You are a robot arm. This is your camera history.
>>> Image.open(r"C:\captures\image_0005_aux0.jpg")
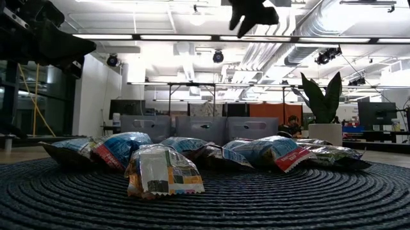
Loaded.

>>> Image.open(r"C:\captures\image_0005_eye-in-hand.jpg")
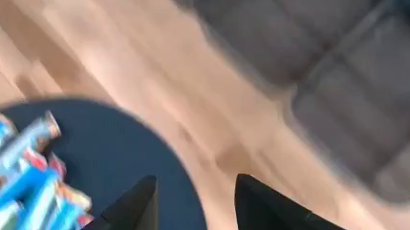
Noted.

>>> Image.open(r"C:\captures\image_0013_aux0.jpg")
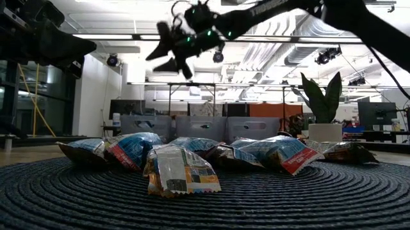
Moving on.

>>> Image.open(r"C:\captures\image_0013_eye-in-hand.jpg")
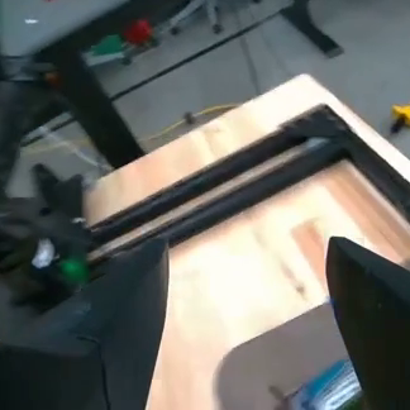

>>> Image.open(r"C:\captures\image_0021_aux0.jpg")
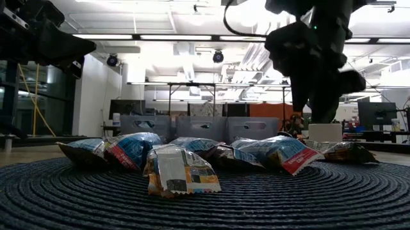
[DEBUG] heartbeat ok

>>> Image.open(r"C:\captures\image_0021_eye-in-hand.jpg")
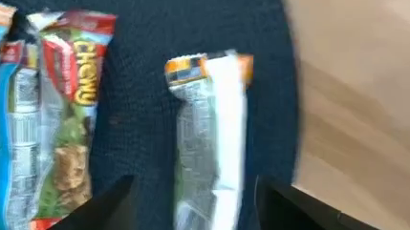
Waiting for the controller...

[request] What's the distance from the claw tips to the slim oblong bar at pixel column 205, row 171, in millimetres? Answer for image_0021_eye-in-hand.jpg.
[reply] Roughly 46 millimetres
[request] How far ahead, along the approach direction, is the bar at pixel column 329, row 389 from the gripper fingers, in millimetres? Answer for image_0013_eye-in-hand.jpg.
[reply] Roughly 109 millimetres
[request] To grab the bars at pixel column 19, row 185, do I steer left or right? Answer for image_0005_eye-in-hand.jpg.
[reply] Left
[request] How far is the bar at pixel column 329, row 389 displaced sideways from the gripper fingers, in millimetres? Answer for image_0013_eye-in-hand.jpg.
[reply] 68 millimetres right
